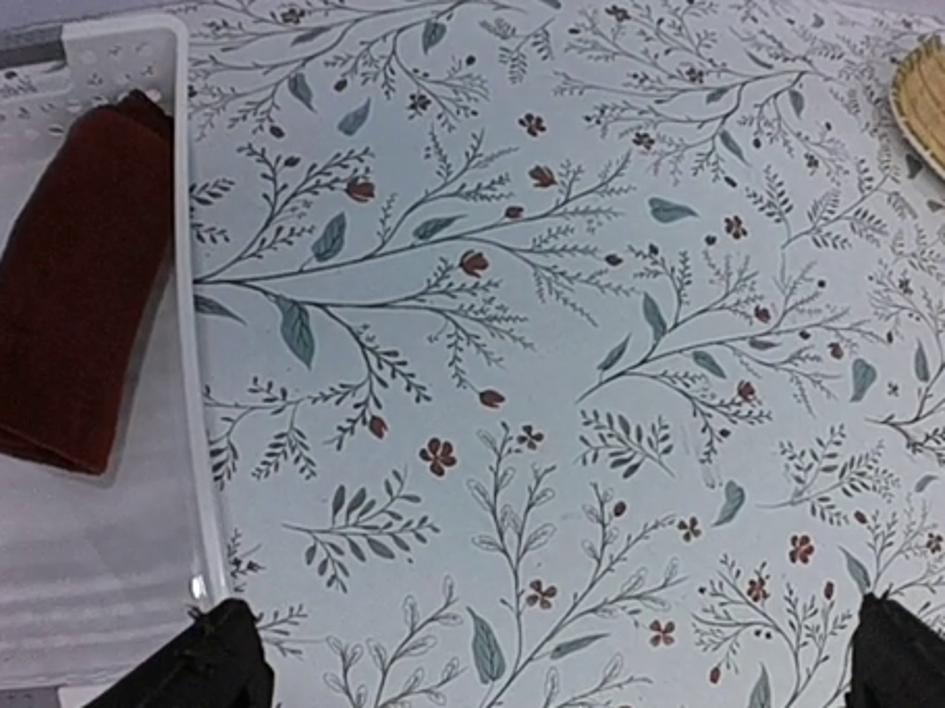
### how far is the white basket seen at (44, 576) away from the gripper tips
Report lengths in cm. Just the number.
27.4

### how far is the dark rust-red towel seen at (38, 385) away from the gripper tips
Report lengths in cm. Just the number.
24.6

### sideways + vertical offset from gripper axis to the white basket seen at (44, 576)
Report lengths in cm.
22.4 to the left, then 12.6 down

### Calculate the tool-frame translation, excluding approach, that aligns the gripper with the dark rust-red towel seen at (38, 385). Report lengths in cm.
20.7 to the left, then 4.5 down

